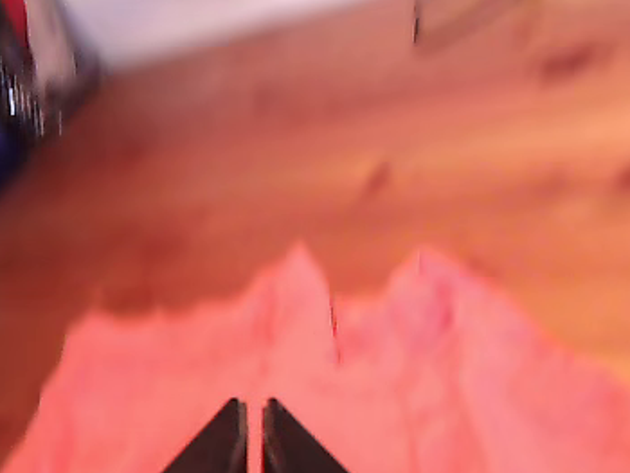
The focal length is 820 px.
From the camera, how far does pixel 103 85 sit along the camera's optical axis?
1.016 m

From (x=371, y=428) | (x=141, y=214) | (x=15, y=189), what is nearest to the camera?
(x=371, y=428)

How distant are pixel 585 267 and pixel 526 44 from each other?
25.3 cm

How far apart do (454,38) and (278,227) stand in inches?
9.11

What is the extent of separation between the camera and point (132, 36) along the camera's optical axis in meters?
1.019

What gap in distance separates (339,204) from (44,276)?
279 millimetres

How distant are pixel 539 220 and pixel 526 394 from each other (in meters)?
0.122

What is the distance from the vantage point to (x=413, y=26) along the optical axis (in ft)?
2.412

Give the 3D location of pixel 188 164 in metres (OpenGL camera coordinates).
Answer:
(-0.114, 0.065, -0.727)

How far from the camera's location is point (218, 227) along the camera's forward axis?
0.615 m

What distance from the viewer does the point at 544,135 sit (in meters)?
0.525

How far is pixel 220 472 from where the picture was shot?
0.335 feet

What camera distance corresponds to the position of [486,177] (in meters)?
0.520

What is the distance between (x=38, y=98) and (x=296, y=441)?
0.967 m

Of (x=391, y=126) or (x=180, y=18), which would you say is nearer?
(x=391, y=126)

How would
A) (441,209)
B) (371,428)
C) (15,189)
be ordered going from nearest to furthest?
(371,428), (441,209), (15,189)

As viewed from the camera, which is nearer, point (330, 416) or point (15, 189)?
point (330, 416)

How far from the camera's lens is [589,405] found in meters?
0.363

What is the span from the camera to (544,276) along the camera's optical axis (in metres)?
0.433

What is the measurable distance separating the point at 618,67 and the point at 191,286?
1.034ft

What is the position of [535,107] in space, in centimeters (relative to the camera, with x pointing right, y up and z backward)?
(14.3, 8.5, -55.5)

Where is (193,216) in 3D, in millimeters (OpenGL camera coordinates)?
(-97, 16, -647)

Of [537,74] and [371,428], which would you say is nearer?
[371,428]
